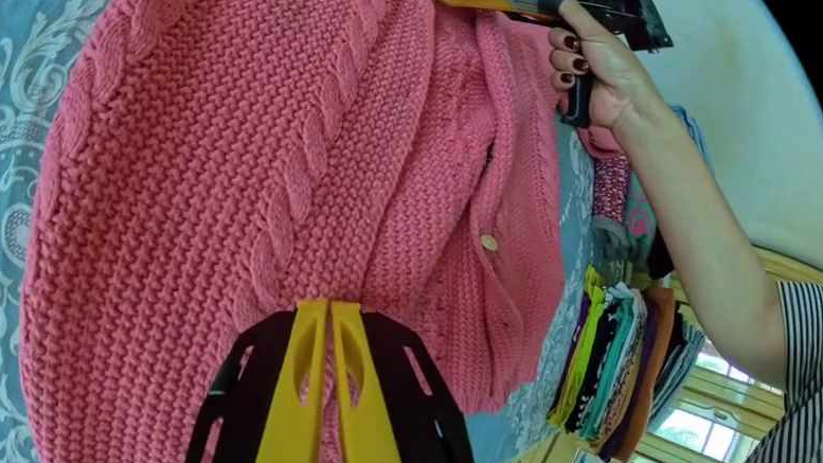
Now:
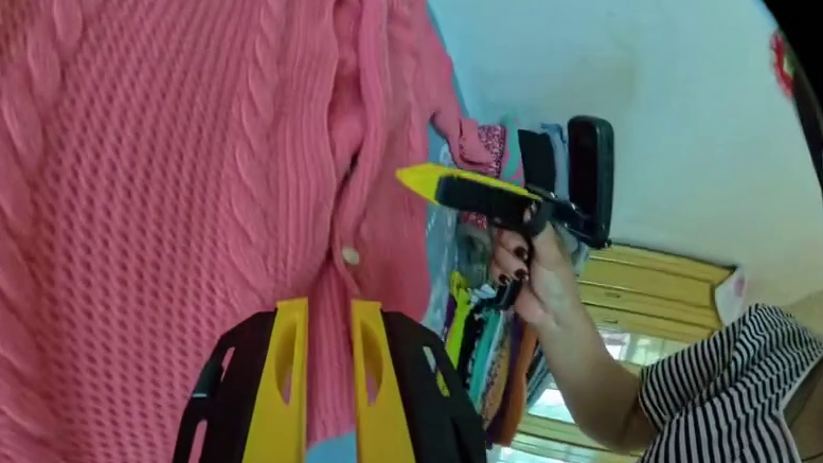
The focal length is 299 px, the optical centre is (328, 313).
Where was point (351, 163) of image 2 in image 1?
[486, 155]
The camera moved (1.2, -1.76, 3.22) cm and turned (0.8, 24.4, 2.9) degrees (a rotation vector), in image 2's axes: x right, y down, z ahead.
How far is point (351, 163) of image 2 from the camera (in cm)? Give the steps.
Same point in image 1: (486, 155)
Lens distortion: too large to triangulate
Estimated depth ≈ 29.0 cm
